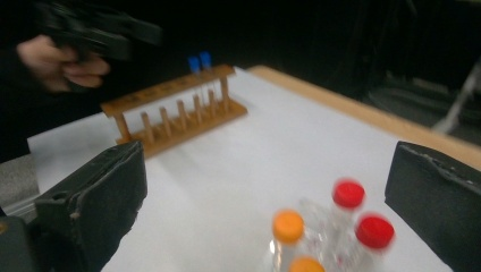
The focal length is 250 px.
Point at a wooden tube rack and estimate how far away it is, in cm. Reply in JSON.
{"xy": [162, 135], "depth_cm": 42.7}
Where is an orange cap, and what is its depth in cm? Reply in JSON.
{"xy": [287, 223], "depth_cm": 16.1}
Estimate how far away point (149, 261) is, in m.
0.27
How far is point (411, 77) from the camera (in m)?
1.96
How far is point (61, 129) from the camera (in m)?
0.48
